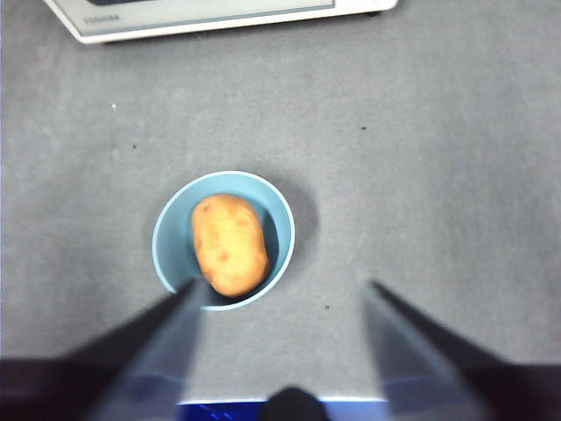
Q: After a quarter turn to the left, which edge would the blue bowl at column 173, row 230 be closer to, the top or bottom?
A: bottom
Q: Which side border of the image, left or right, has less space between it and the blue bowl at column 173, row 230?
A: left
